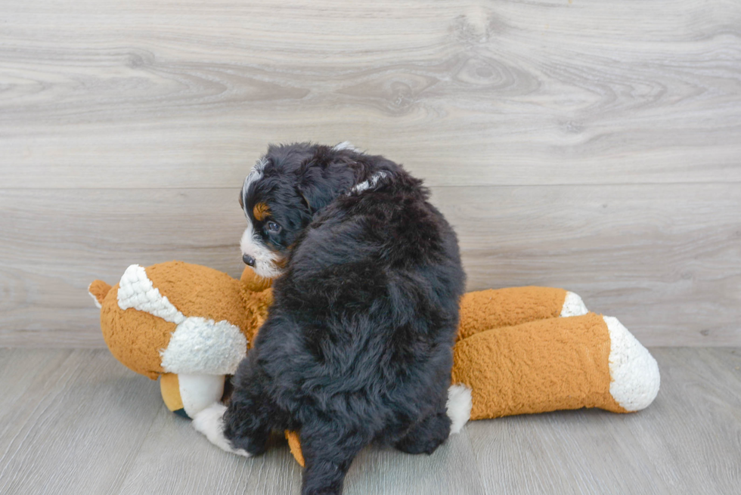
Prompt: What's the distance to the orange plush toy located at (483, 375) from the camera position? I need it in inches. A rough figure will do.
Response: roughly 32 in

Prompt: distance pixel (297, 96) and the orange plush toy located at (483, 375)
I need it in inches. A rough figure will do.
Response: roughly 16 in

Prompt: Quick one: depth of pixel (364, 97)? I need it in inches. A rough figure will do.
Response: roughly 35 in

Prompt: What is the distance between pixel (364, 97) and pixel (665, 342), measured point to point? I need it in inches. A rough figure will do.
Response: roughly 21 in

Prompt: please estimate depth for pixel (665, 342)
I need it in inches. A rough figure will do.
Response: roughly 39 in

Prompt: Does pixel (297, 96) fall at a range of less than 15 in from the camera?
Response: no

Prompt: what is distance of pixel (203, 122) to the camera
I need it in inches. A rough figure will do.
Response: roughly 36 in

